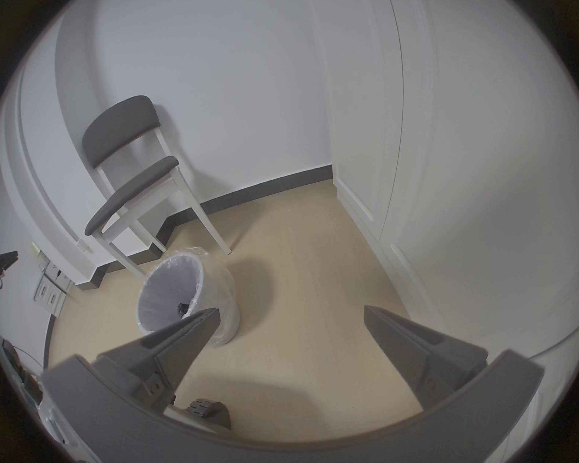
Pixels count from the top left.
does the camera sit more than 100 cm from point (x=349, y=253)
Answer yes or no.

No

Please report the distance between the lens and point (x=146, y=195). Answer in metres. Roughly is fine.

0.36 m

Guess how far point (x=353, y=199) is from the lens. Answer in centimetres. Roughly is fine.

55 cm

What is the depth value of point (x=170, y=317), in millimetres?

335 mm

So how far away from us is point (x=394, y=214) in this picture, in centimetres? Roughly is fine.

33 cm

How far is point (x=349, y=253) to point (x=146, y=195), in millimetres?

701 mm

